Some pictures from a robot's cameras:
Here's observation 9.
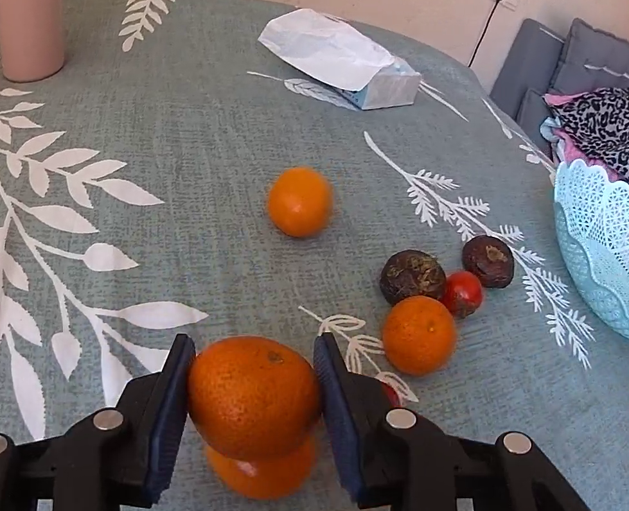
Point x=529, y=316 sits 0.259 metres from the camera.
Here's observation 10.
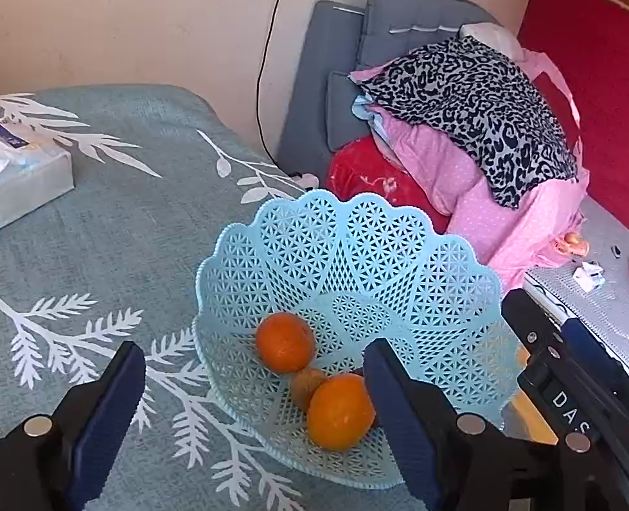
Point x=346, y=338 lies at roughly 0.280 metres from the camera.
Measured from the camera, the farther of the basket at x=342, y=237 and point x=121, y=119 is point x=121, y=119.
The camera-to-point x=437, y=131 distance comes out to 1.283 metres.
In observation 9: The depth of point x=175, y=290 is 0.188 metres.
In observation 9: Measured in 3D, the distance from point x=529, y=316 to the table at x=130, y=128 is 0.320 metres.
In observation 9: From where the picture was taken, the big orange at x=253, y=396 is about 0.094 metres away.
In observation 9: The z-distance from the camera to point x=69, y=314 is 0.159 metres.
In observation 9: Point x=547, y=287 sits 0.290 metres from the camera.
